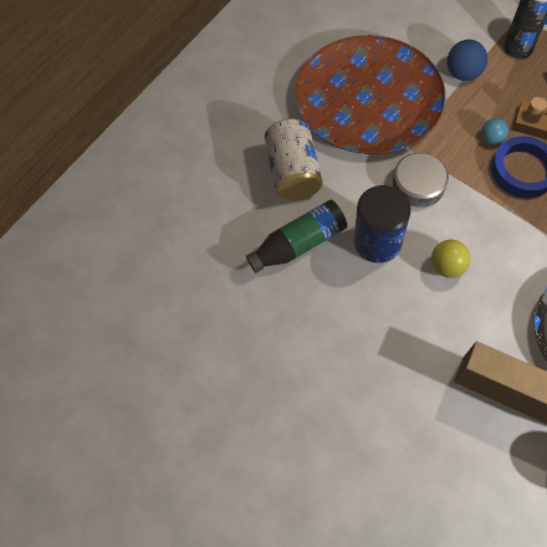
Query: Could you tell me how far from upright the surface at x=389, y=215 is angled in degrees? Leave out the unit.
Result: 90
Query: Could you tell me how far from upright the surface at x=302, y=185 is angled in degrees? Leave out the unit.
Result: 0
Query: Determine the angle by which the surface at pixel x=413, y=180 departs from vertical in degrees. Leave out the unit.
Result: 90
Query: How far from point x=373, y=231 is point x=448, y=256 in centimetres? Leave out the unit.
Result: 12.0
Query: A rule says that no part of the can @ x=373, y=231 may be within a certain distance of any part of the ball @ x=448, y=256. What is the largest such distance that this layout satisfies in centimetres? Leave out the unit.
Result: 4.6
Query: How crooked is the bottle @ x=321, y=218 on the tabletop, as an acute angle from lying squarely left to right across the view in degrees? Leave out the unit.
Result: 31
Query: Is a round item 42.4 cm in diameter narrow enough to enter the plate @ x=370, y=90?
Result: No.
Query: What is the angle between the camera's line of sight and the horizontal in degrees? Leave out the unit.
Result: 66
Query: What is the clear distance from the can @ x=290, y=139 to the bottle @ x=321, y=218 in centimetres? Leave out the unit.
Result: 2.7
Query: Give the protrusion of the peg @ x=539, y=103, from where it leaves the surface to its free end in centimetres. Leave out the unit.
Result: 3.6
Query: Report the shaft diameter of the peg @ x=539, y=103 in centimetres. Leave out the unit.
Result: 2.6
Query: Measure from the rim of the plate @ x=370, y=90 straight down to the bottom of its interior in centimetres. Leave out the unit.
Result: 2.3
